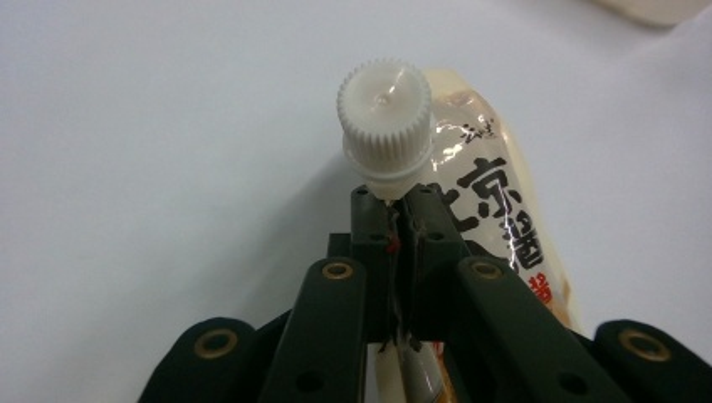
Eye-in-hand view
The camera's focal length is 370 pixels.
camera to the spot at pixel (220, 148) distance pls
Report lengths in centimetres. The spot at pixel (220, 148) sits about 16.6 centimetres away.
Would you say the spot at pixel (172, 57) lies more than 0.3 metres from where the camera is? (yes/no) No.
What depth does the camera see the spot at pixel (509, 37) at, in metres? About 0.202 metres.
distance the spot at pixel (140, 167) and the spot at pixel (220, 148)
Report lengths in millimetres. I get 36 millimetres.
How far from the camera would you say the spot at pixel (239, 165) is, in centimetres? Its depth is about 16.3 centimetres.
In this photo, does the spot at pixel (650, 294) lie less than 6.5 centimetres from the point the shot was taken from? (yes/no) No.
